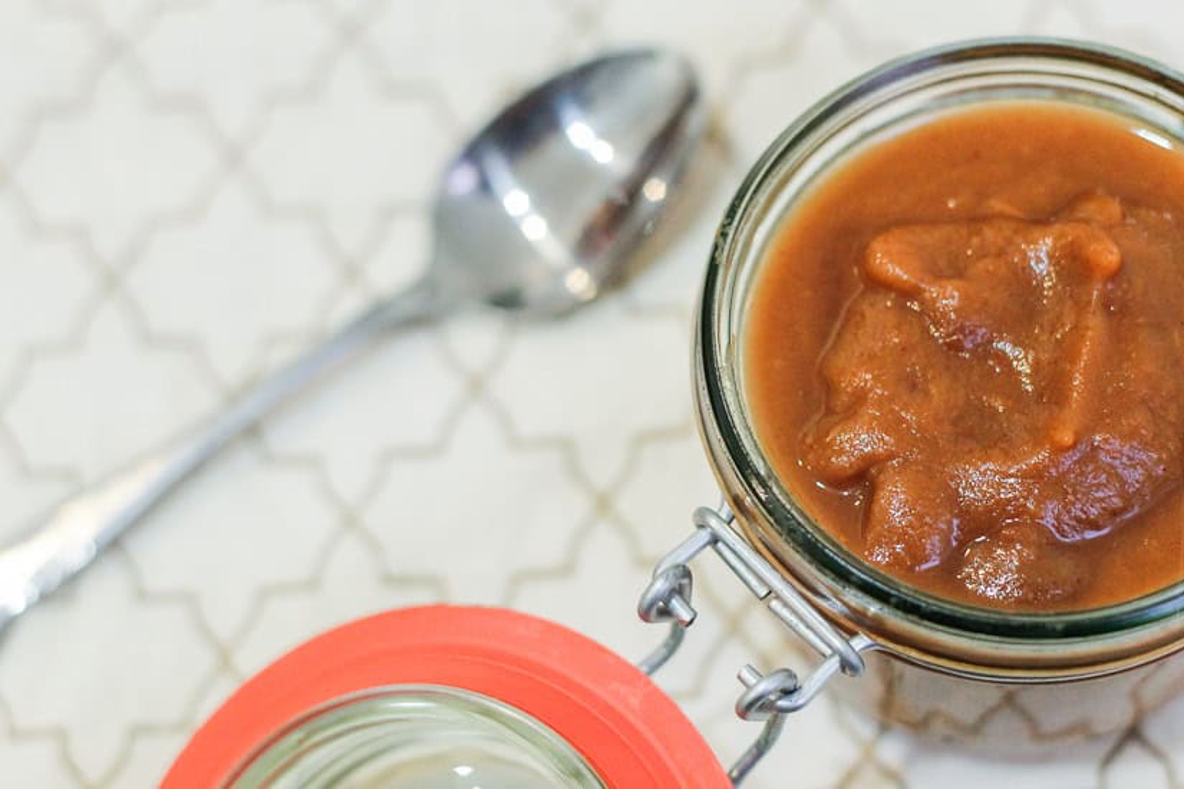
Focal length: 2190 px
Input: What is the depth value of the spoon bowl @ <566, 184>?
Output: 326 millimeters.
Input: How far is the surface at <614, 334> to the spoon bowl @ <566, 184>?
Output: 24 millimeters.
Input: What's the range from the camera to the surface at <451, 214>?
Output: 330 millimeters.
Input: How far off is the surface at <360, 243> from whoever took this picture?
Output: 334 millimeters.
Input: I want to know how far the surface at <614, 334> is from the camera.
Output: 324 millimeters.
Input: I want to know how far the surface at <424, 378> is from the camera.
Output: 326 millimeters.
